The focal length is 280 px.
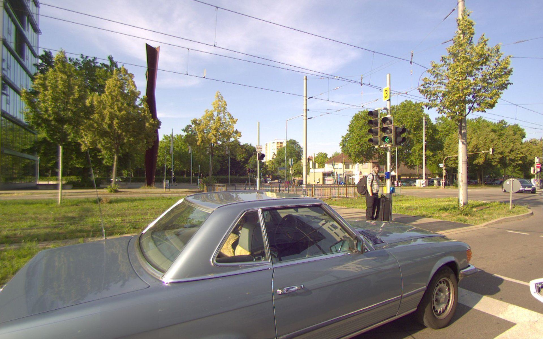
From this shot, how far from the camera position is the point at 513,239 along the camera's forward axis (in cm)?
639

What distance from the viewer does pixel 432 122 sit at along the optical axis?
191ft

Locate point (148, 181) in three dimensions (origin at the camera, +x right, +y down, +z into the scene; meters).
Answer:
(-16.19, 1.29, 35.98)

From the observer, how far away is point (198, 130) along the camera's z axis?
97.3ft

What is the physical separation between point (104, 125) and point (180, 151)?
1343 inches

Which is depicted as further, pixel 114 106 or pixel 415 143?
pixel 415 143

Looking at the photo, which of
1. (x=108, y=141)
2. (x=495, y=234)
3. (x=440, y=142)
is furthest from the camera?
(x=440, y=142)

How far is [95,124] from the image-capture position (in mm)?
23873

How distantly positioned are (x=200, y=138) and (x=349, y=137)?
35.3 metres

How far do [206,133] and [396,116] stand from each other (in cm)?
3863

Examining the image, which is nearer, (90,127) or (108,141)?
(90,127)

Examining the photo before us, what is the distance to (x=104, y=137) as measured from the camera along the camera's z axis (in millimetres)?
27385

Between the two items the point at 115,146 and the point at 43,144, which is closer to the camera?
the point at 115,146

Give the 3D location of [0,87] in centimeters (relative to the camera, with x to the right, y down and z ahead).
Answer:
(-3242, -956, 3303)

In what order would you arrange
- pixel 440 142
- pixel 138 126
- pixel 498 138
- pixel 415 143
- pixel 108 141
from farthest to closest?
1. pixel 498 138
2. pixel 440 142
3. pixel 415 143
4. pixel 108 141
5. pixel 138 126

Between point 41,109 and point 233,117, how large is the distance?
2109 centimetres

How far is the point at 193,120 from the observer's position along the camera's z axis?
30.2 metres

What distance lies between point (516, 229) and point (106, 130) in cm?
3057

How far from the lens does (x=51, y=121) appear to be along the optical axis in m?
12.5

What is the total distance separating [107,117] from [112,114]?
2.50 feet

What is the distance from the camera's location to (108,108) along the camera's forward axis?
23.5 metres

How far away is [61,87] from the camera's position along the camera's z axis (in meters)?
11.7

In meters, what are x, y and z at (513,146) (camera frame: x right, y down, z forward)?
(53.17, -5.32, 61.72)
